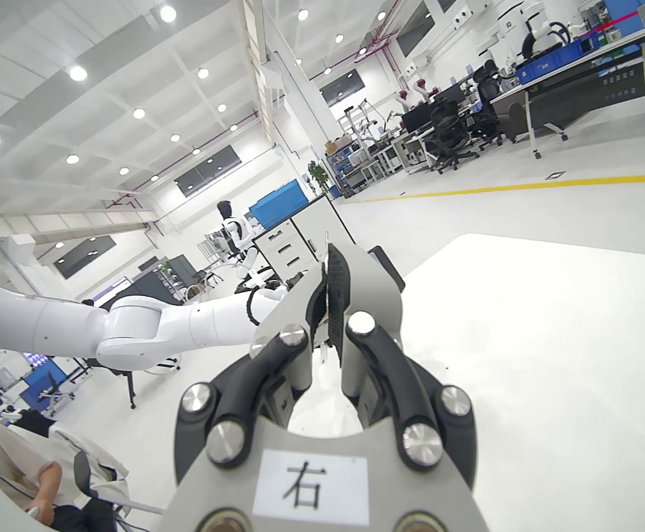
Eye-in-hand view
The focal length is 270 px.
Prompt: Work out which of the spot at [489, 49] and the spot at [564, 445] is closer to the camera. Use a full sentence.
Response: Of the two, the spot at [489, 49] and the spot at [564, 445], the one nearest the camera is the spot at [564, 445].

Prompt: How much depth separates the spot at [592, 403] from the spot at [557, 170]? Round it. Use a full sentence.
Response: Behind the spot at [592, 403], at a greater camera distance, sits the spot at [557, 170], by 79 inches.

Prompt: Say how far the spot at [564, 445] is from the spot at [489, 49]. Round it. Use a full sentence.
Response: The segment joining the spot at [564, 445] and the spot at [489, 49] has a length of 200 inches.

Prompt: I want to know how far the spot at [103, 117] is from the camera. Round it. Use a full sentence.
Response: By my estimate, the spot at [103, 117] is 142 inches from the camera.

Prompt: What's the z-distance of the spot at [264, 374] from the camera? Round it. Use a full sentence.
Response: Looking through the camera, the spot at [264, 374] is about 3 inches away.

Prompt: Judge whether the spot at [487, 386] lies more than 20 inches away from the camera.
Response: No

